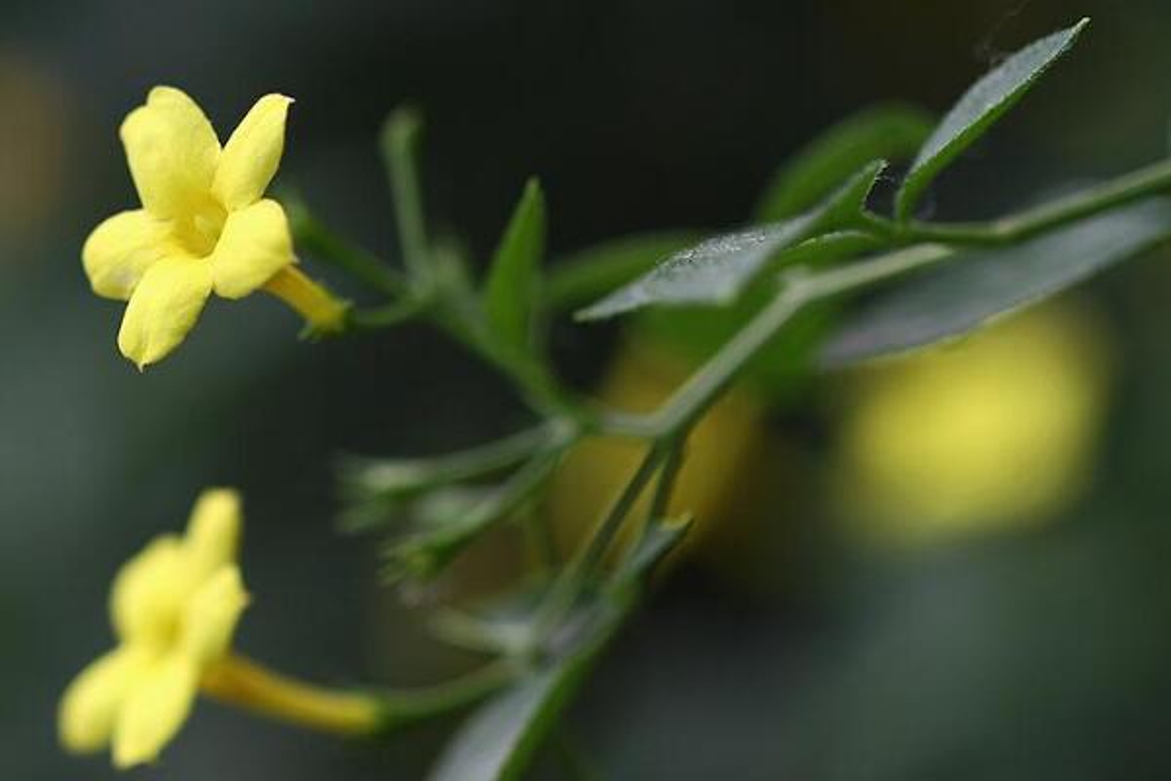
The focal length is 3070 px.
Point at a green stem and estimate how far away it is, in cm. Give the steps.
Position in the image: (590, 553)
Edge pixels: (531, 649), (660, 446)
Apparent size = √((660 − 531)² + (649 − 446)²) = 241 px
Actual size ≈ 1.6 cm
Distance = focal length × actual size ÷ apparent size = 3070 × 1.6 ÷ 241 = 20.4 cm
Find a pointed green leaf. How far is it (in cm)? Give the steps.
Position in the image: (734, 254)
Edge pixels: (578, 317), (883, 164)
Apparent size = √((883 − 578)² + (317 − 164)²) = 341 px
Actual size ≈ 1.8 cm
Distance = focal length × actual size ÷ apparent size = 3070 × 1.8 ÷ 341 = 16.2 cm
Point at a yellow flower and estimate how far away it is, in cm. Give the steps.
Position in the image: (198, 225)
Edge pixels: (164, 356), (264, 96)
Apparent size = √((264 − 164)² + (356 − 96)²) = 279 px
Actual size ≈ 1.7 cm
Distance = focal length × actual size ÷ apparent size = 3070 × 1.7 ÷ 279 = 18.7 cm
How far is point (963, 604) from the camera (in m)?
0.274
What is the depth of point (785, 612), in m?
0.297
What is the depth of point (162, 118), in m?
0.191
